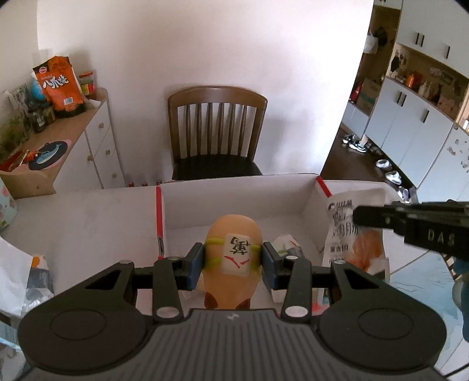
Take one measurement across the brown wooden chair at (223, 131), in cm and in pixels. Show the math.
Actual span ≈ 43.6 cm
Opposite edges: (170, 134), (261, 129)
Span in the image = √((261 − 170)² + (134 − 129)²) = 91 px
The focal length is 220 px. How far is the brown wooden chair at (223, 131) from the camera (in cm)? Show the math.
Depth = focal length × actual span / span in the image = 220 × 43.6 / 91 = 105.4 cm
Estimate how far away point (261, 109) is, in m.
0.951
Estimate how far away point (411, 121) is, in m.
1.548
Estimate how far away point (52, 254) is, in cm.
30.4
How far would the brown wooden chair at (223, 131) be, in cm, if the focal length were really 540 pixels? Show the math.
Depth = focal length × actual span / span in the image = 540 × 43.6 / 91 = 258.7 cm
